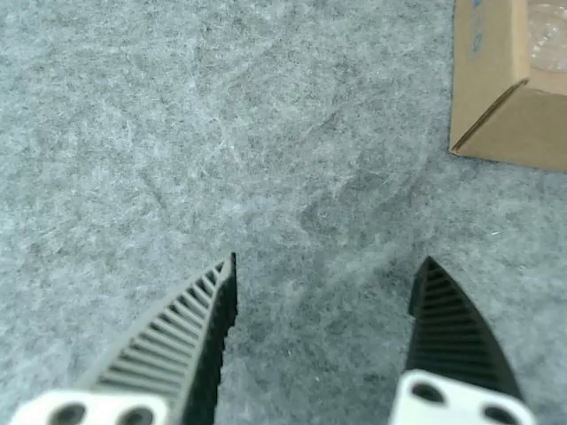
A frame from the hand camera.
How much farther from the viewer is the spot at pixel (13, 175) than the spot at pixel (343, 334), in inches? Return JSON. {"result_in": 0.9}
At what distance from the camera does the spot at pixel (419, 49) appear, in inches? Return JSON. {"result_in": 7.4}
The spot at pixel (13, 175) and the spot at pixel (387, 324): distance, in inches? Return JSON. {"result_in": 6.6}
In the actual world, the spot at pixel (204, 280) is how far from the spot at pixel (299, 139), in inches? Return JSON. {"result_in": 3.3}
At what distance from the camera does the spot at pixel (387, 324) appear, in inches? Return JSON. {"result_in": 5.9}
Which sits further from the lens, the spot at pixel (204, 280) or the spot at pixel (541, 346)? Return JSON. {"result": "spot at pixel (541, 346)"}
Tell me how far into the scene the spot at pixel (299, 139) sits, measured from the camera. Answer in inches. Return JSON. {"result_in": 6.9}
